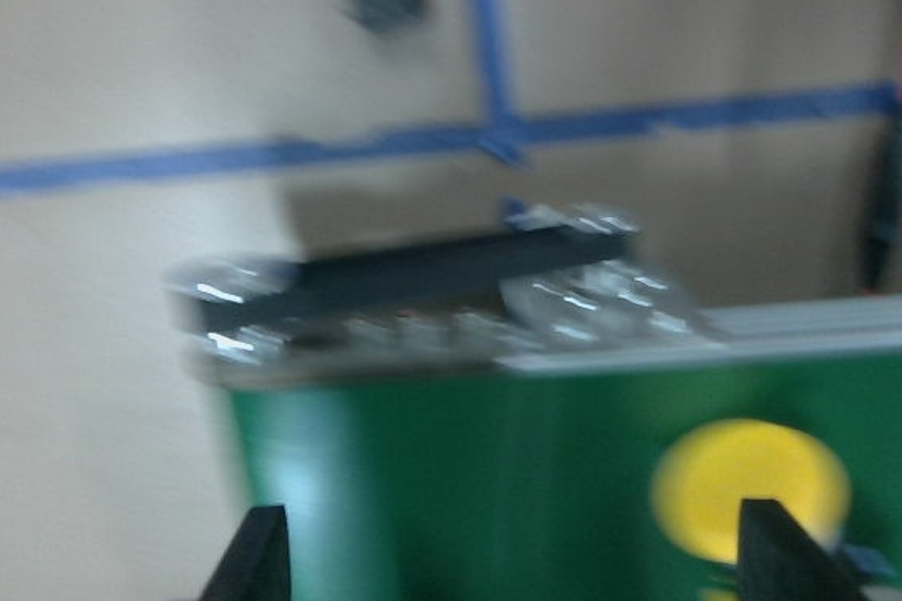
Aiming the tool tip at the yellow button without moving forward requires 6.0 centimetres right and 0.2 centimetres up.
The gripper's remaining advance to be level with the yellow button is 2.9 centimetres.
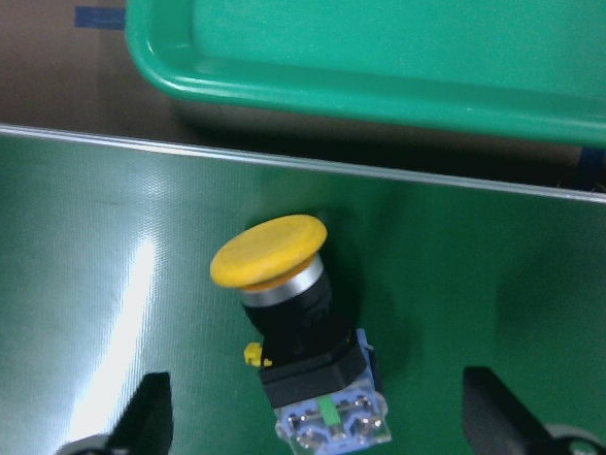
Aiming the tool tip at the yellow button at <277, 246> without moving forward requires 1.2 centimetres left and 4.5 centimetres up.
